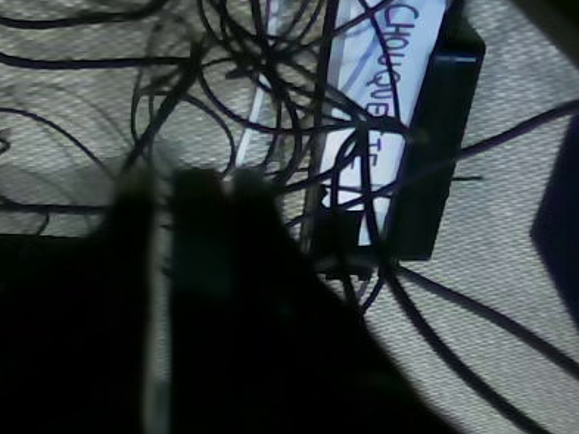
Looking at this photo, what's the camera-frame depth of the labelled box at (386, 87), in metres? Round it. Around 0.66 metres.
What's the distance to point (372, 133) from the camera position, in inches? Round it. Around 27 inches.
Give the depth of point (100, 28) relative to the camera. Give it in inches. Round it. Around 27 inches.
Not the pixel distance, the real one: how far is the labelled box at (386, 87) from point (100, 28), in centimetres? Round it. Around 25 centimetres.
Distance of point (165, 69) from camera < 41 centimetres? No.
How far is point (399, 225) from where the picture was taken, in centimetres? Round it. Around 72 centimetres.
